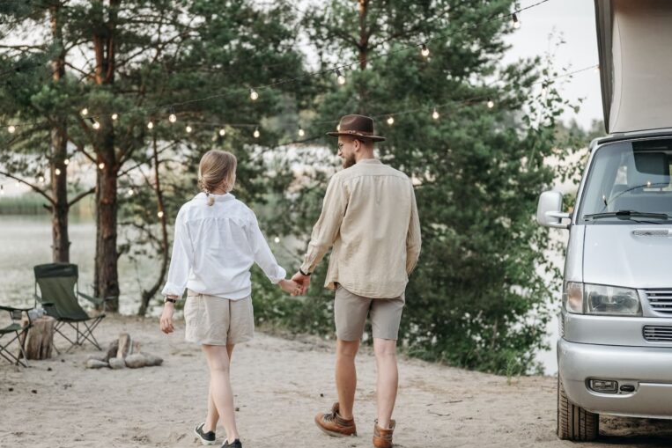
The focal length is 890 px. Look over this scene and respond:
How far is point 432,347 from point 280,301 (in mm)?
3305

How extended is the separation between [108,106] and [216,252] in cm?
1010

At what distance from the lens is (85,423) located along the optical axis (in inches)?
251

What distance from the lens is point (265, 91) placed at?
50.4ft

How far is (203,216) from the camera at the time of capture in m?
5.15

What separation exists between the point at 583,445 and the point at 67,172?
13973mm

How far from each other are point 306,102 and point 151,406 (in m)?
10.8

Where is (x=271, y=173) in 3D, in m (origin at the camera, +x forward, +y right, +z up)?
(17.75, -1.29, 1.00)

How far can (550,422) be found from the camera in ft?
21.0

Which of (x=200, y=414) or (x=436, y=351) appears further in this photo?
(x=436, y=351)

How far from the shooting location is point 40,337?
31.4 ft

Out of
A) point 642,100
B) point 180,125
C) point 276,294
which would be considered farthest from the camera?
point 276,294

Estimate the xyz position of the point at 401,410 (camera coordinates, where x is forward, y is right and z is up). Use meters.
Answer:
(7.02, 0.52, -1.48)

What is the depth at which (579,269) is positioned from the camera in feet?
16.9

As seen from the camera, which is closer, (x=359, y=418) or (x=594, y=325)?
(x=594, y=325)

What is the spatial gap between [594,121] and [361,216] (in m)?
21.1

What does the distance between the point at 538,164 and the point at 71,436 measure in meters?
13.4

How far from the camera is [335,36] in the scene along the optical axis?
17.7 m

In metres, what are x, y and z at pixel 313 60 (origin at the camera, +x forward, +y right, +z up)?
(17.51, -0.45, 3.22)

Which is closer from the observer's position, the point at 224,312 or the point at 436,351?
the point at 224,312

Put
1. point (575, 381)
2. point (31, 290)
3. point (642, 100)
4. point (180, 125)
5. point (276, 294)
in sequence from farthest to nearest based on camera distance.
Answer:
1. point (31, 290)
2. point (276, 294)
3. point (180, 125)
4. point (642, 100)
5. point (575, 381)

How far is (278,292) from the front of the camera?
61.9 ft

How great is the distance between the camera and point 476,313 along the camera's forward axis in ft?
59.7
